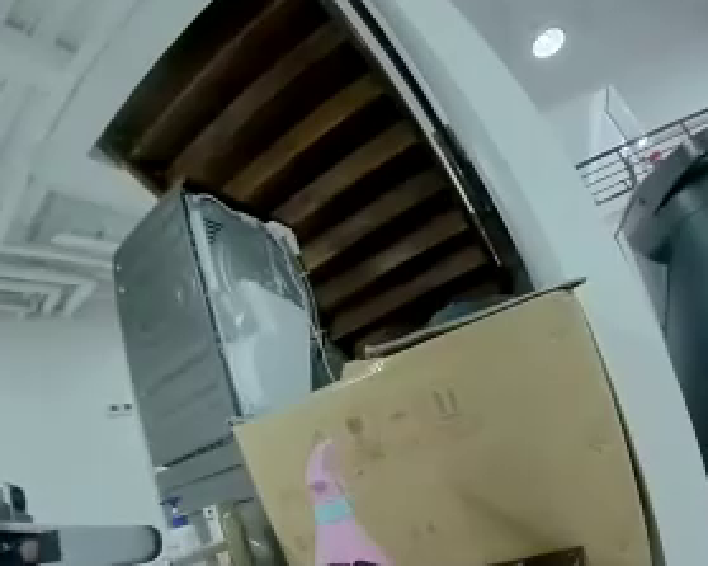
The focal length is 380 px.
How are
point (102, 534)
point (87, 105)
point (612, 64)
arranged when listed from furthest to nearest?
point (612, 64), point (87, 105), point (102, 534)

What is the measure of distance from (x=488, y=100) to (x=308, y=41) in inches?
48.75

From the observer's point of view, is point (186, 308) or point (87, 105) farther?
point (87, 105)

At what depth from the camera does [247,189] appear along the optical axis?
1.953 metres

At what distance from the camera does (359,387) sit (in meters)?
0.449

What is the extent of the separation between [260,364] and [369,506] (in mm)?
634

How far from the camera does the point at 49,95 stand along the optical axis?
129.2 centimetres

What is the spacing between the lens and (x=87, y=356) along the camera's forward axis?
237.4 centimetres

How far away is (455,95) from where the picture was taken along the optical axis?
842 mm

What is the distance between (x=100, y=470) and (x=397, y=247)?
2.372m

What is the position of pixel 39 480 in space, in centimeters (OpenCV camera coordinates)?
(-191.5, 107.8, 171.0)

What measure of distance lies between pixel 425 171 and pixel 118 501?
274.5cm

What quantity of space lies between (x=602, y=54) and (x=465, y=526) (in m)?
6.543

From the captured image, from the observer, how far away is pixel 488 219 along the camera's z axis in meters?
2.220

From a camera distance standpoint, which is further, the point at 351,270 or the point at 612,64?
the point at 612,64

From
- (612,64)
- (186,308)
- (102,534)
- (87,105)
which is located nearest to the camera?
(102,534)

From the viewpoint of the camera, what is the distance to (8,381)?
186.0 cm

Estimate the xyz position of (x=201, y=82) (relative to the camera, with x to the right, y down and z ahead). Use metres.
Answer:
(-0.658, -0.905, 1.616)

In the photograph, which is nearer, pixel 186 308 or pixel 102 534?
pixel 102 534

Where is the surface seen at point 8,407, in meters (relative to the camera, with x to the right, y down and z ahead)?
(-2.113, 0.638, 1.788)

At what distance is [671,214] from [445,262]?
65.97 inches

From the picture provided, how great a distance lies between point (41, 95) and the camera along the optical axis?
4.175 ft

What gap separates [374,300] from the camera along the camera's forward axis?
2.493 m
